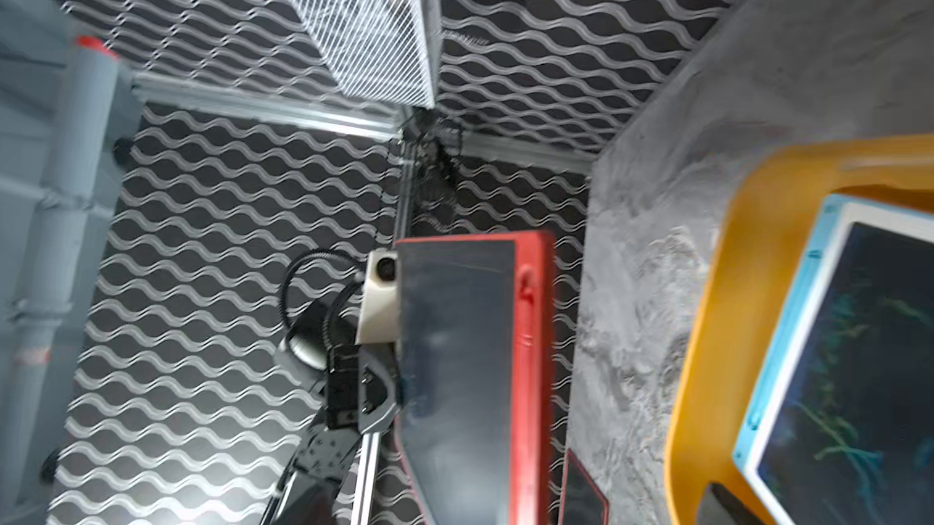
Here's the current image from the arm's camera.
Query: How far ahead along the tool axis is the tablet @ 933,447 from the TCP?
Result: about 6.9 centimeters
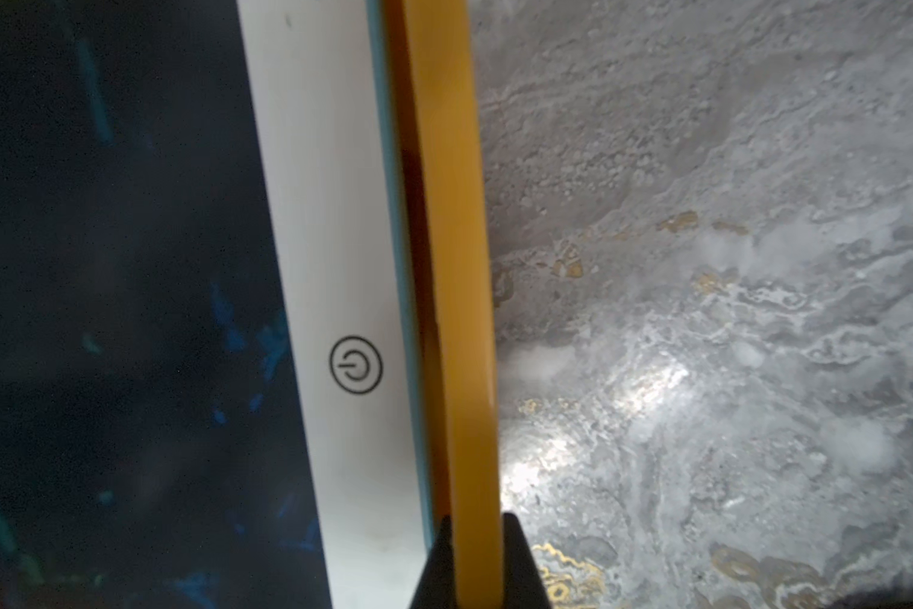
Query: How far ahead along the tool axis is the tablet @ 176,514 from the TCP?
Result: about 2.3 centimeters
